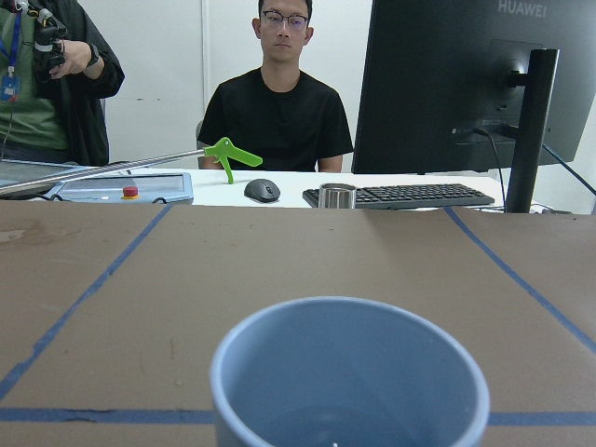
Question: How far from the camera would you say pixel (288, 403) is? In millimetres, please.
Answer: about 166 mm

Question: How much more depth does pixel (183, 196) have than pixel (131, 315)? In millimetres, please.
Answer: about 572 mm

Question: Identify the one closer to the camera: pixel (66, 63) or pixel (485, 74).
Answer: pixel (485, 74)

Question: What is the range offset of pixel (173, 87) behind pixel (237, 174)? In millimetres, please.
Answer: about 1140 mm

Question: Calculate the distance from pixel (237, 174) to pixel (288, 403). In millimetres, please.
Answer: about 1115 mm

